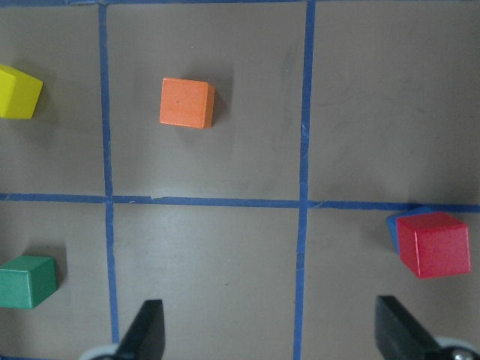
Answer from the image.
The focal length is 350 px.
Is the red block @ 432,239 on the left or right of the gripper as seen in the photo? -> Right
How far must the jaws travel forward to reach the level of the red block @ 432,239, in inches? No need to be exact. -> Approximately 7in
